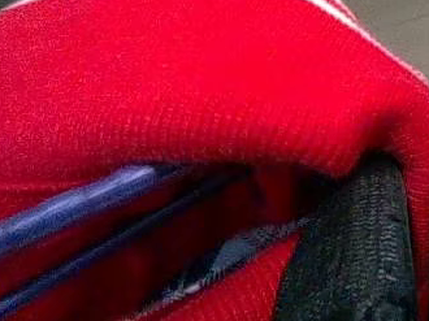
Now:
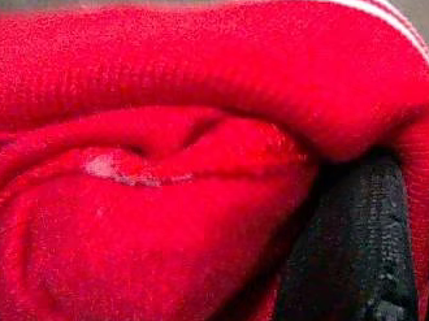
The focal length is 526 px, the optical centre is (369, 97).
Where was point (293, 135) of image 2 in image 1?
moved
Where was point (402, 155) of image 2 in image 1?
on the gripper
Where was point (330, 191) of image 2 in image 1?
on the gripper
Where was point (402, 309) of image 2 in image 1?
on the gripper
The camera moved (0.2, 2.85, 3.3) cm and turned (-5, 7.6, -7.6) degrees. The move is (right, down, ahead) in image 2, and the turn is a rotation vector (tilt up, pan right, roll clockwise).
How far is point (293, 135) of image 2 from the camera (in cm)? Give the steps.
Same point in image 1: it moved, so can't triangulate
Depth ≈ 7.0 cm
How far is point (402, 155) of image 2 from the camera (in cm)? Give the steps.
Same point in image 1: it moves with the camera, so can't triangulate
Depth ≈ 7.6 cm
